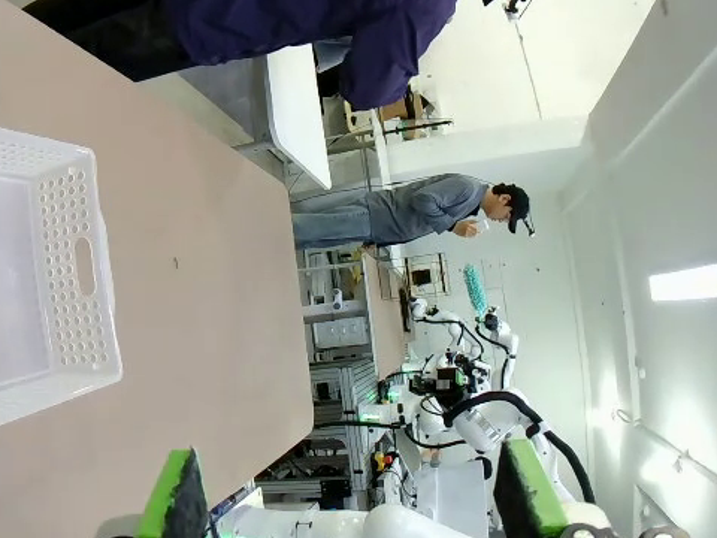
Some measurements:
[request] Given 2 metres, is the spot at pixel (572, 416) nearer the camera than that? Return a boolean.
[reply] False
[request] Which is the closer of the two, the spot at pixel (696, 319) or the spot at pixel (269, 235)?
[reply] Of the spot at pixel (696, 319) and the spot at pixel (269, 235), the shallower in depth is the spot at pixel (269, 235).
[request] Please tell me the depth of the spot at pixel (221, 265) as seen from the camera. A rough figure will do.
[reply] The range from the camera to the spot at pixel (221, 265) is 0.8 metres.
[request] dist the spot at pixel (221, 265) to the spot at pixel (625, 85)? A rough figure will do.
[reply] The vector from the spot at pixel (221, 265) to the spot at pixel (625, 85) has a length of 3.5 metres.
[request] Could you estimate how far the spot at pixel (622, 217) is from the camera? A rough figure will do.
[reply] Looking through the camera, the spot at pixel (622, 217) is about 3.8 metres away.
